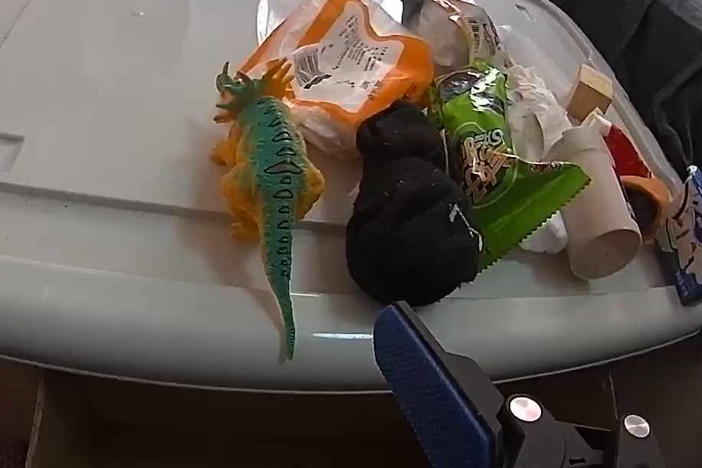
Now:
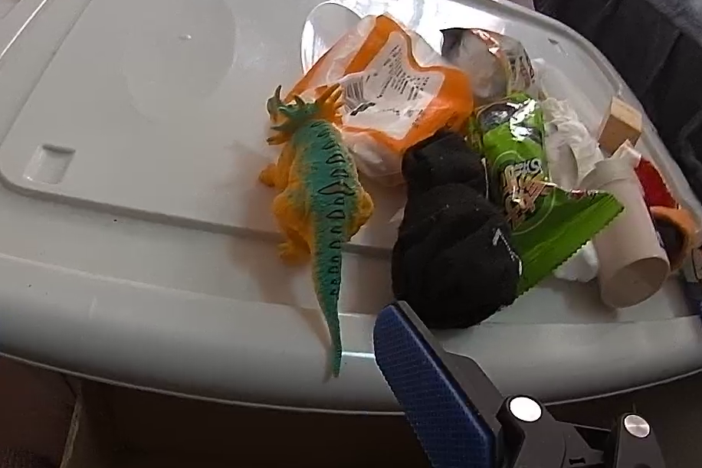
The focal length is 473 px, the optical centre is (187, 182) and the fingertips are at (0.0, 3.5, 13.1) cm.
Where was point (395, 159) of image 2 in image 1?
[350, 133]
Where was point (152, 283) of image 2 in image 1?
[104, 268]
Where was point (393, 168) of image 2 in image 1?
[348, 142]
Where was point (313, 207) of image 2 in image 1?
[259, 187]
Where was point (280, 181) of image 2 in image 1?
[229, 160]
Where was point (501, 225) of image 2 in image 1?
[459, 200]
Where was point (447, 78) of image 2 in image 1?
[406, 47]
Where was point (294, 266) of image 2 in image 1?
[247, 247]
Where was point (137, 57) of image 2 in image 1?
[89, 37]
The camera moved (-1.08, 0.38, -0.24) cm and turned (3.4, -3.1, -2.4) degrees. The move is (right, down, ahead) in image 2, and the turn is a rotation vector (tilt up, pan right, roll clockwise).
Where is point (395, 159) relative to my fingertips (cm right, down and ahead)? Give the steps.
Same point in image 1: (350, 133)
Lens distortion: too large to triangulate
Estimated depth ≈ 21.0 cm
Right of the camera ≈ 9.9 cm
Down from the camera ≈ -1.1 cm
From the fingertips = (right, down, depth) - fingertips = (9.9, -1.1, 21.0) - (0.0, 3.5, 13.1) = (9.9, -4.6, 7.9) cm
Between the fingers? no
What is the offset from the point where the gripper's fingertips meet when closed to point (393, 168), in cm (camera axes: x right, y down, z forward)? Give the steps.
Same point in image 1: (348, 142)
Lens distortion: too large to triangulate
Estimated depth ≈ 21.1 cm
Right of the camera ≈ 9.8 cm
Down from the camera ≈ -0.6 cm
From the fingertips = (right, down, depth) - fingertips = (9.8, -0.6, 21.1) - (0.0, 3.5, 13.1) = (9.8, -4.1, 8.0) cm
Between the fingers? no
